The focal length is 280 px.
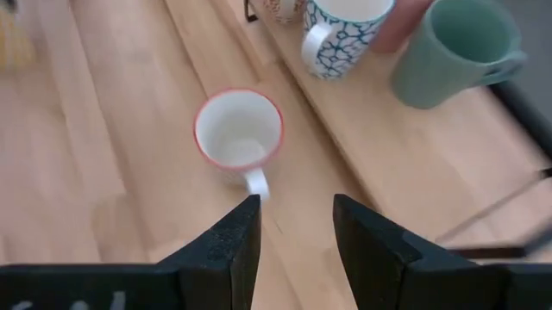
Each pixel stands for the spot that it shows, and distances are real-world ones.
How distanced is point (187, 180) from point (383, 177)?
0.234m

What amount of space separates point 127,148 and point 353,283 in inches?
13.76

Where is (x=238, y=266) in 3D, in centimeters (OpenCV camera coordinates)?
(-0.9, 2.6, 6.6)

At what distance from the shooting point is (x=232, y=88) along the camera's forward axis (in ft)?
1.300

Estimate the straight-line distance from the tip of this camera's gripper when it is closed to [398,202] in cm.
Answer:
23.4

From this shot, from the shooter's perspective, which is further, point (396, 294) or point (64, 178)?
point (64, 178)

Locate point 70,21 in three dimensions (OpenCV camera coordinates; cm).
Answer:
(-31.8, -21.0, 42.7)

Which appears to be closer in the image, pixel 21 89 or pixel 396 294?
pixel 396 294

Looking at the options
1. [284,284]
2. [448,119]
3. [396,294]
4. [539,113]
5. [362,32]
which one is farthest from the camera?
[539,113]

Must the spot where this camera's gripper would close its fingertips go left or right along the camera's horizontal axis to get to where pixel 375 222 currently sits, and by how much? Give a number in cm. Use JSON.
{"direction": "right", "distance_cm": 1.8}

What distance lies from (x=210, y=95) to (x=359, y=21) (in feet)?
0.723

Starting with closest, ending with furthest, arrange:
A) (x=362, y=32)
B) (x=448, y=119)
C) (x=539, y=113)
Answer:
(x=362, y=32) < (x=448, y=119) < (x=539, y=113)

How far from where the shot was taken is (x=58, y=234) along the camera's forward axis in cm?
31.6

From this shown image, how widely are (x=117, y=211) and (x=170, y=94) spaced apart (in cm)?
16.9

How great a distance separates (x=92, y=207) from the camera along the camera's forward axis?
0.329 meters

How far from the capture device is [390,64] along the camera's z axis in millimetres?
371

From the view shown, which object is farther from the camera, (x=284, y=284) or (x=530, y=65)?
(x=530, y=65)

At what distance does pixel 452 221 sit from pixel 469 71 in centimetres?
15.7

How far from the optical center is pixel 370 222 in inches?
3.10

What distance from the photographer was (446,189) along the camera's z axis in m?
0.313

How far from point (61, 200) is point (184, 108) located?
0.603 feet

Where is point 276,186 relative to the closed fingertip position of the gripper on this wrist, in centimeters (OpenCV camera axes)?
(-0.9, 2.0, 24.0)

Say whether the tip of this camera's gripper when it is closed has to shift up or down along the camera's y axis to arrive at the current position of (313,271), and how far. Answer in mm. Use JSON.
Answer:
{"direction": "down", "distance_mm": 114}

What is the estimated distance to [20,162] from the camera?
0.345 meters

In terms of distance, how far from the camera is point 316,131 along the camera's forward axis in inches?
14.91

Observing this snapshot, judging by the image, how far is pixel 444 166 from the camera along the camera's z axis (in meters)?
0.324

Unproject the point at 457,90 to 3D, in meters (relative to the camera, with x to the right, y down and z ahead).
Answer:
(0.201, -0.072, 0.303)
